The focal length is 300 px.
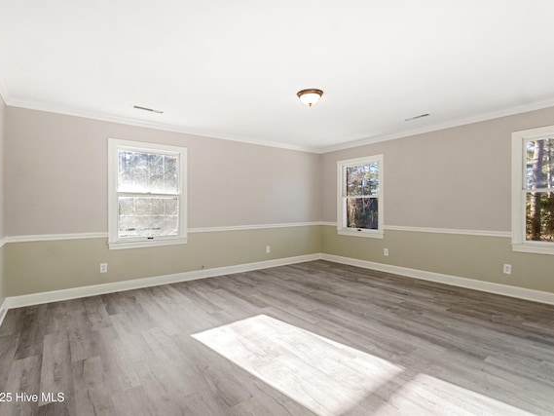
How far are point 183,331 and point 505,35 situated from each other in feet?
12.1

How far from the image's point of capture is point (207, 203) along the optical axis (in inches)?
204

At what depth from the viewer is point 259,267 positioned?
5771 millimetres

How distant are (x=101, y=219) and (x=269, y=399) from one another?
11.5ft

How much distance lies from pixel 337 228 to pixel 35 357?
16.7 feet

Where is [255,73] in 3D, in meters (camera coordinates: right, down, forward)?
(-0.20, -1.30, 2.92)

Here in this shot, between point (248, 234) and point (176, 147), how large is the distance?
1.97m

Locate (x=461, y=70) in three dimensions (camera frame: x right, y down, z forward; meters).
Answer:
(1.75, -1.30, 2.78)

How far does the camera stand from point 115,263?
4.35 m

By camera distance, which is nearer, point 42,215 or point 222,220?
point 42,215

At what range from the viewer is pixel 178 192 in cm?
490

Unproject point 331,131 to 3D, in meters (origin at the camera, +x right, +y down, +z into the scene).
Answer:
(0.93, -1.31, 5.09)

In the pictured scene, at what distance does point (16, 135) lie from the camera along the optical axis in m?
3.71

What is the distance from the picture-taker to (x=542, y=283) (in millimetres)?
3611

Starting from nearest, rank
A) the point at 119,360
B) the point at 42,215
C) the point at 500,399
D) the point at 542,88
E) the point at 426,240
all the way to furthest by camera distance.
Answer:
the point at 500,399, the point at 119,360, the point at 542,88, the point at 42,215, the point at 426,240

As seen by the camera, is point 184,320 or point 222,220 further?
point 222,220

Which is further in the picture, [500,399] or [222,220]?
[222,220]

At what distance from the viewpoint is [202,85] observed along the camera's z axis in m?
3.22

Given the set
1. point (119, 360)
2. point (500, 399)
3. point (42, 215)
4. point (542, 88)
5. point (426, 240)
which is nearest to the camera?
point (500, 399)

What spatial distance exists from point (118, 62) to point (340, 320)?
327 centimetres

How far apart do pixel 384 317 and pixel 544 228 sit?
96.8 inches

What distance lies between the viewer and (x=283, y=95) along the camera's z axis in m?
3.49

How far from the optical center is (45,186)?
12.7ft
